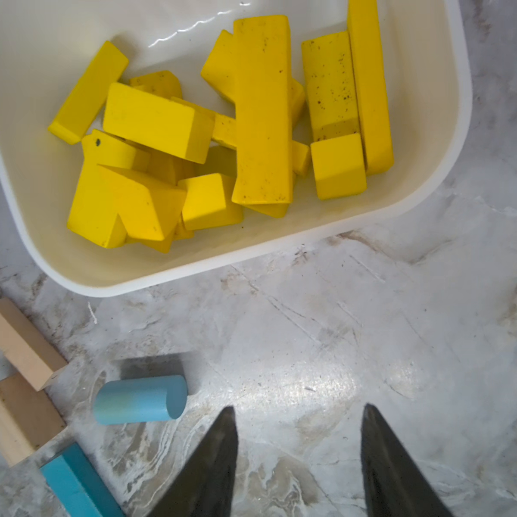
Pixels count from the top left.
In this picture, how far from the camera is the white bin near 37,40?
Approximately 16.8 cm.
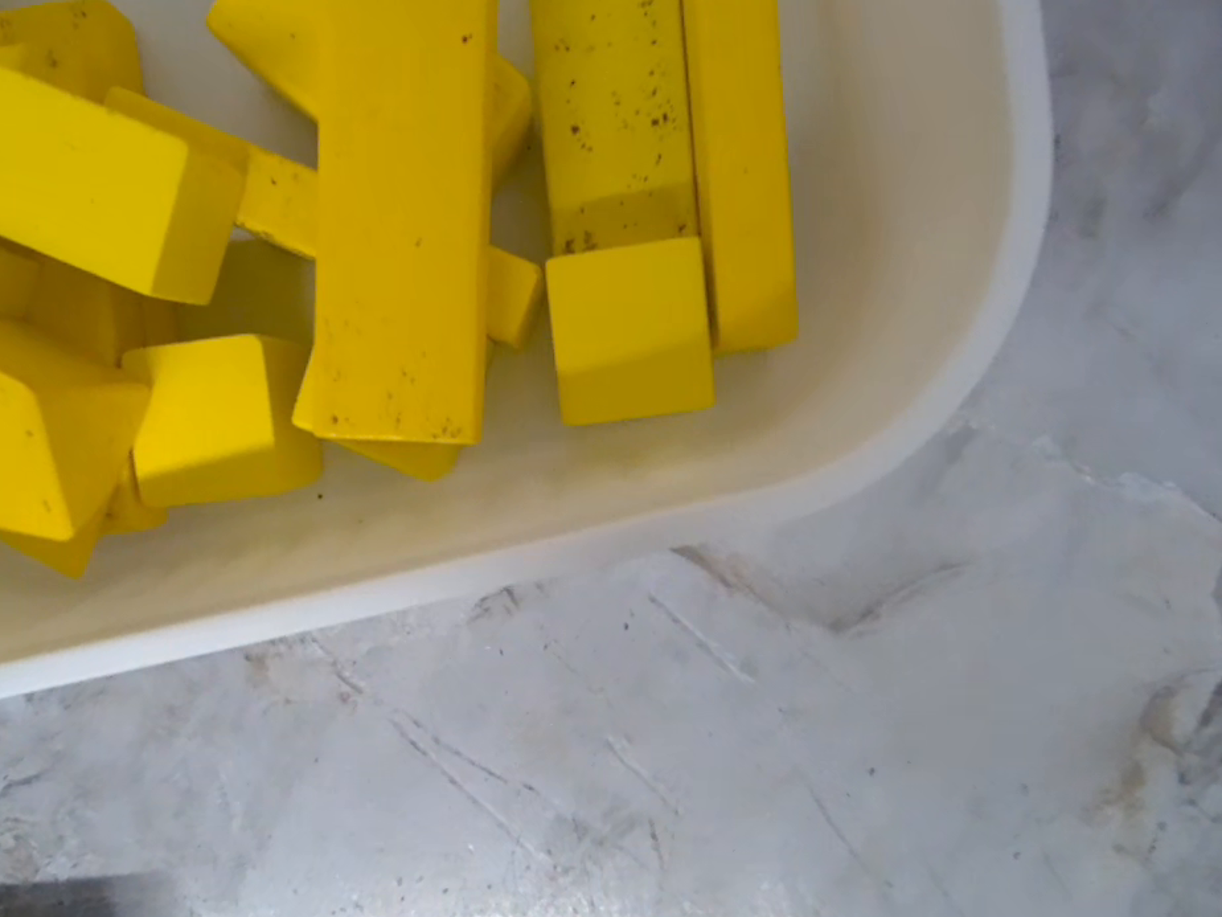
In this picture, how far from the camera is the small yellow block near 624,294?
Approximately 16.7 cm.
